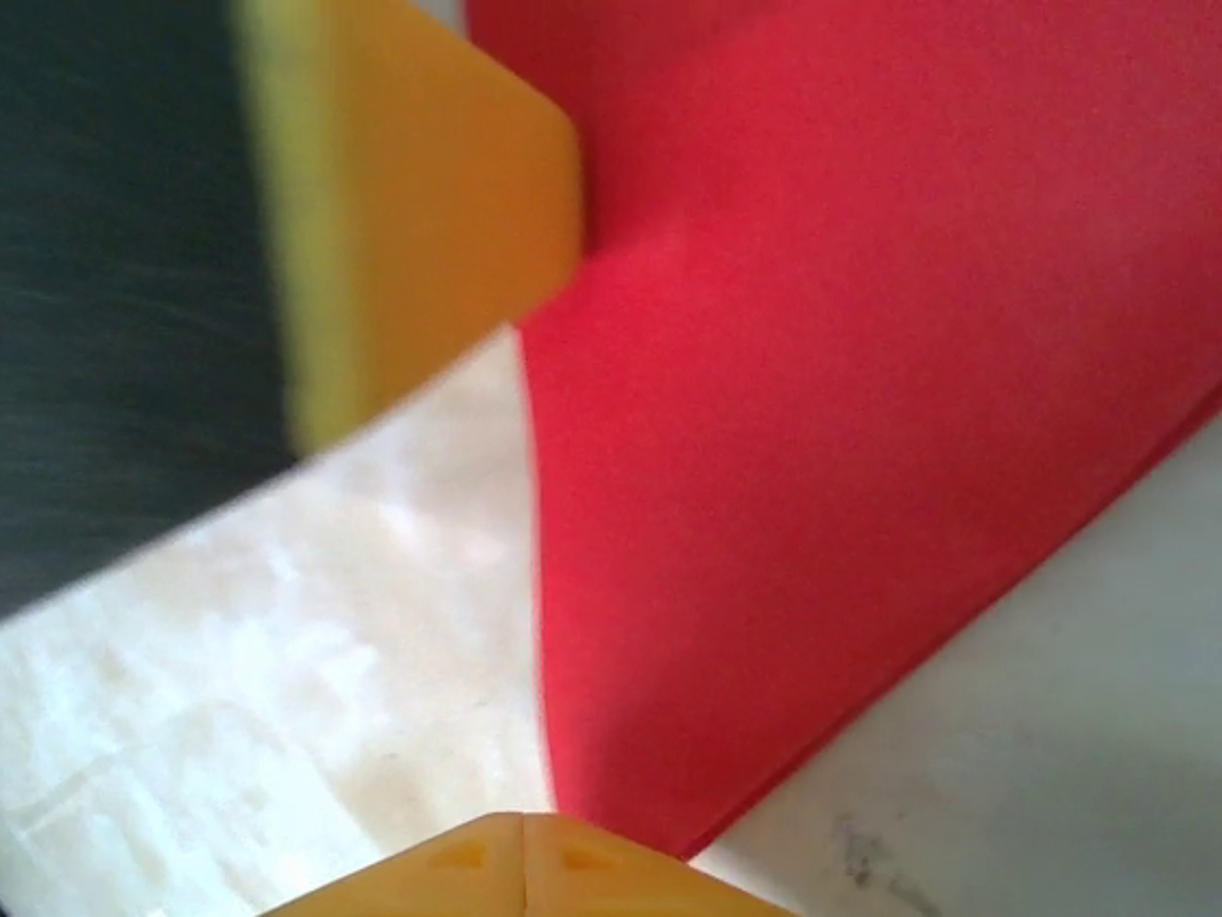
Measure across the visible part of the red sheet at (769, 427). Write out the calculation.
True size ~ 6.0 cm
Opposite edges: (537, 427), (1190, 427)
Apparent size = 1190 - 537 = 653 px
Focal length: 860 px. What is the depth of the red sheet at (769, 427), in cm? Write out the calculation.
Distance = focal length * true size / apparent size = 860 * 6.0 / 653 = 7.9 cm
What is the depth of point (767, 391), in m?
0.081
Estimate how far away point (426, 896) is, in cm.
7.2
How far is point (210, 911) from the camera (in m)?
0.200
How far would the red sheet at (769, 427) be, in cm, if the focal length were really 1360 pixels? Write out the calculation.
Distance = focal length * true size / apparent size = 1360 * 6.0 / 653 = 12.5 cm
